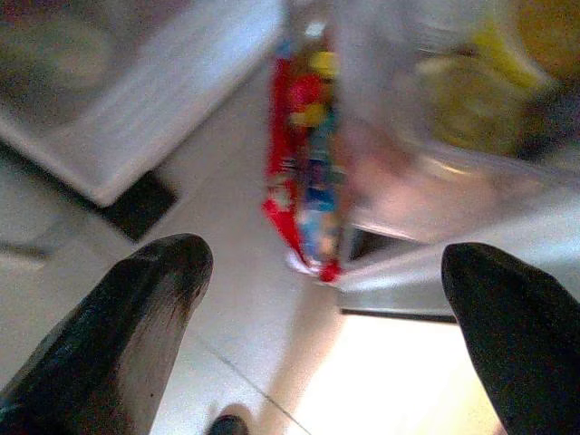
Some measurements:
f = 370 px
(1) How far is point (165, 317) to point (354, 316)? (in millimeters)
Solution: 625 mm.
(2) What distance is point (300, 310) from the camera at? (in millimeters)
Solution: 653 mm.
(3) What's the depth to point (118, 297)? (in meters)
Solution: 0.064 m.
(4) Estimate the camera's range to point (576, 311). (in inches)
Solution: 2.6 in.
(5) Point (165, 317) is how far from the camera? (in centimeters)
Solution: 7.6 cm.
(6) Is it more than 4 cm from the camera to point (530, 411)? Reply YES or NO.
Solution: YES.
